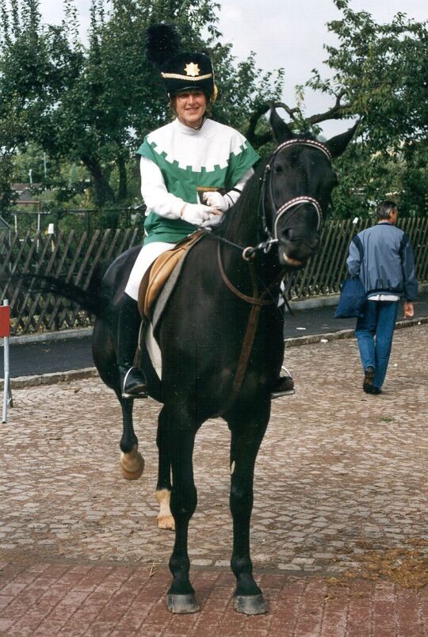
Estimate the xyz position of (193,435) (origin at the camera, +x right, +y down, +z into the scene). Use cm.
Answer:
(-11, 62, 534)

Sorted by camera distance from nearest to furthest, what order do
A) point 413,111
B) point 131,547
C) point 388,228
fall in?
point 131,547 → point 388,228 → point 413,111

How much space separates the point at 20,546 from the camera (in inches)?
241

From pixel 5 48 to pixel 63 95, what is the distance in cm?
266

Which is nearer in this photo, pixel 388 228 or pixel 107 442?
pixel 107 442

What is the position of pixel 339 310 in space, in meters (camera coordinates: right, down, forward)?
(1.56, -0.10, 12.55)

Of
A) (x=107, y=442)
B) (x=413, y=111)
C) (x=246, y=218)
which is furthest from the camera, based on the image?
(x=413, y=111)

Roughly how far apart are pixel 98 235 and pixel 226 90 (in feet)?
42.7

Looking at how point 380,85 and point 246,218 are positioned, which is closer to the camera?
point 246,218

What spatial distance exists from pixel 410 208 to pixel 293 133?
24386 mm

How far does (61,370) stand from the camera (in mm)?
13922

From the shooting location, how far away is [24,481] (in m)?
7.86

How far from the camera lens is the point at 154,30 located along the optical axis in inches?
251

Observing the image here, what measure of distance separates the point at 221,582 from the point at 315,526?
125 cm

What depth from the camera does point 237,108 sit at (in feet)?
102

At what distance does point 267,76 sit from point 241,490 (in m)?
27.9

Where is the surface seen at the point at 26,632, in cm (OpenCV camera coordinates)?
(-88, 148, 477)

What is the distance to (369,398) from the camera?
469 inches

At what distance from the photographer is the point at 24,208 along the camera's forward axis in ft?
246

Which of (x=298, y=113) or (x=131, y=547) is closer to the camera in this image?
(x=131, y=547)

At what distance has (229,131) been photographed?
19.3 feet

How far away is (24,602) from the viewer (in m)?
5.14

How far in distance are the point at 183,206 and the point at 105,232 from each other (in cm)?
1336
